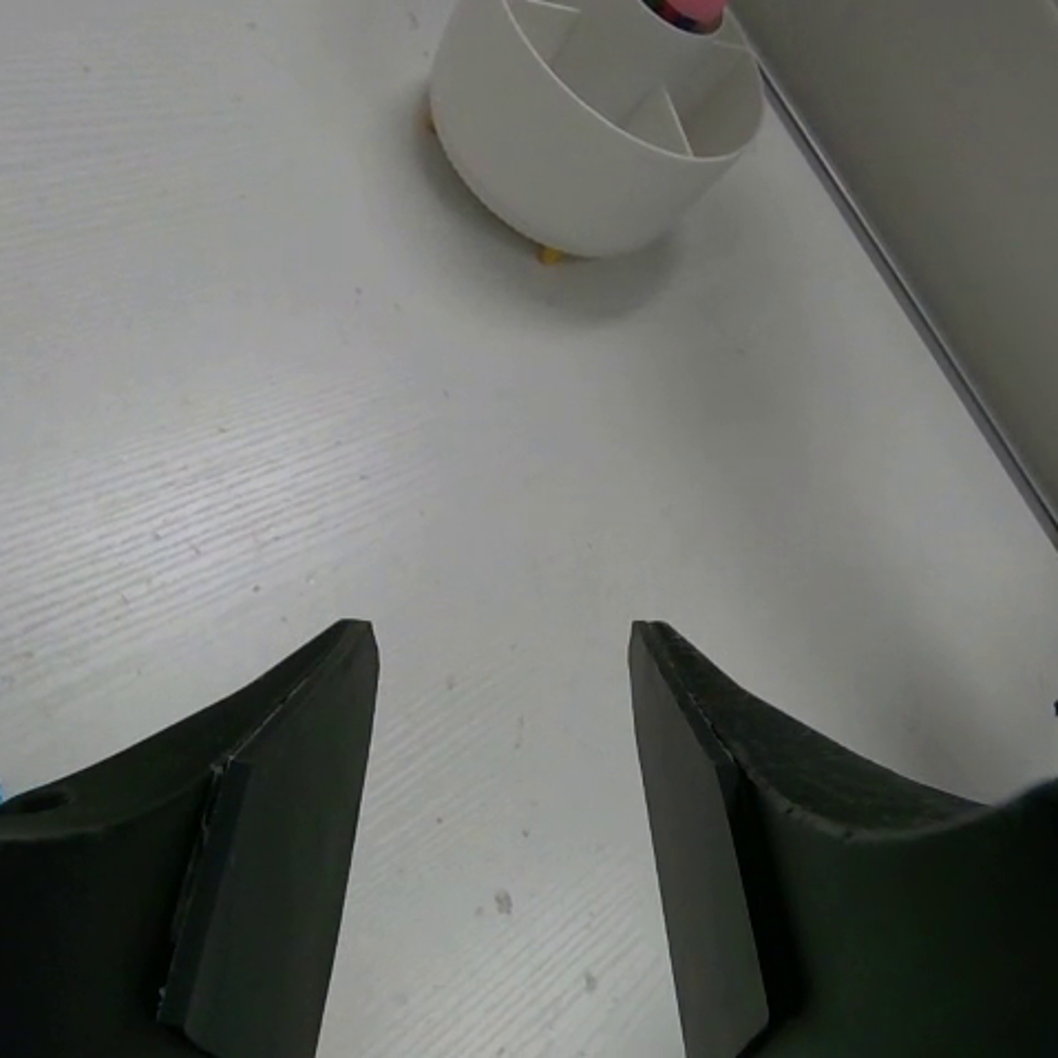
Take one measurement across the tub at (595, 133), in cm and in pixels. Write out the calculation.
True span: about 15.3 cm
Opposite edges: (436, 129), (758, 129)
Apparent span = 758 - 436 = 322 px
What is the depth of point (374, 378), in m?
0.369
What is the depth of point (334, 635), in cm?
13.5
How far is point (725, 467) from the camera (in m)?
0.456
